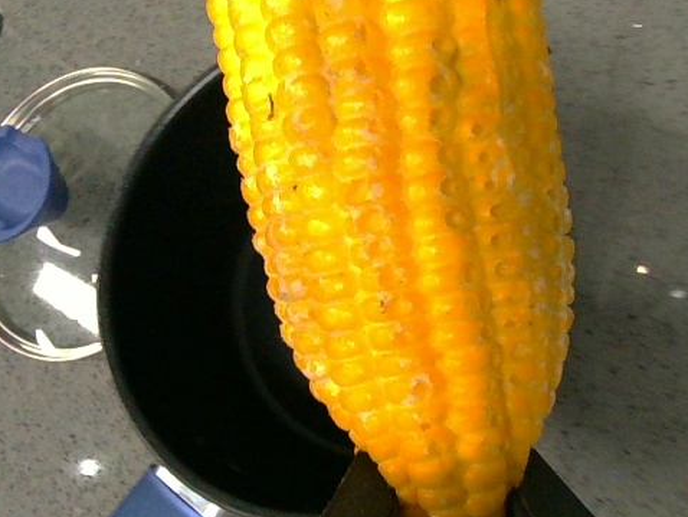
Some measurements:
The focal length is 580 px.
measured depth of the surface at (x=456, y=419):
7.3 cm
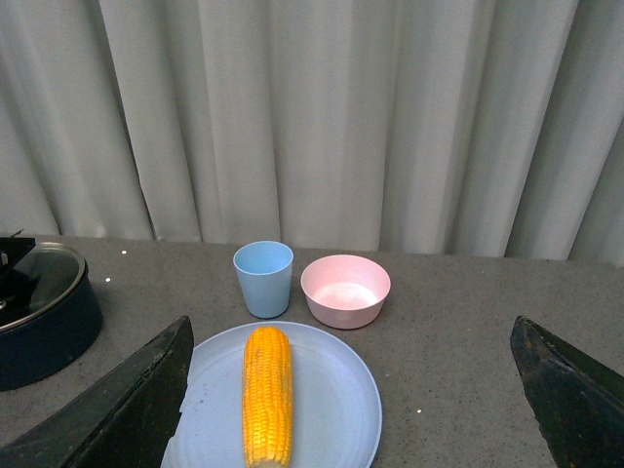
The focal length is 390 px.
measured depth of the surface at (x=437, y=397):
41.7 cm
